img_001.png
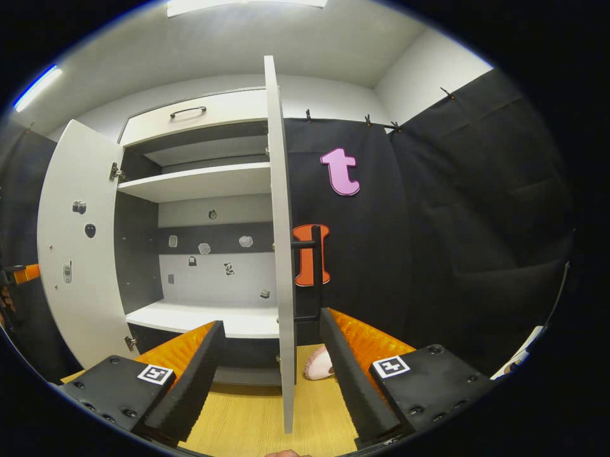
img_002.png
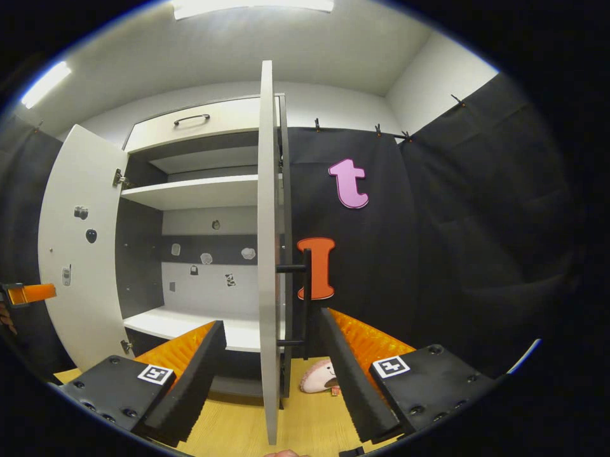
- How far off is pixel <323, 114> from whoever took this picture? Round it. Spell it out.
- One hundred forty-six centimetres
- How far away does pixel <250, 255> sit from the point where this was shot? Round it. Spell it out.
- Seventy-one centimetres
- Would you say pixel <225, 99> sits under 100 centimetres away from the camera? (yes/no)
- Yes
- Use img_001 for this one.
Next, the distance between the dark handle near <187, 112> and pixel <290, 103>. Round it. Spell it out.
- One hundred twenty-four centimetres
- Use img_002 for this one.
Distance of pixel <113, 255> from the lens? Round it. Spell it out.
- Thirty-nine centimetres
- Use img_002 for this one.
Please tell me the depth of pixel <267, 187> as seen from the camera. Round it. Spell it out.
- Nineteen centimetres
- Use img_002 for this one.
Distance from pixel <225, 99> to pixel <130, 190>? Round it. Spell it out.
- Forty-four centimetres
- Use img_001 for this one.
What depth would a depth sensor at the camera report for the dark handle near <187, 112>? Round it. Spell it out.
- Forty-five centimetres
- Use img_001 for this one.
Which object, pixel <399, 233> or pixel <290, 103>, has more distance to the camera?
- Pixel <290, 103>
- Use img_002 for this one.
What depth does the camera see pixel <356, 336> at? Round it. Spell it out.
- Eleven centimetres
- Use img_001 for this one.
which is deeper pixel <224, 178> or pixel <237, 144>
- Pixel <237, 144>
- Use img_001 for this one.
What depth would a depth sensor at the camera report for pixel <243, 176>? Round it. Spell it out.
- Fifty centimetres
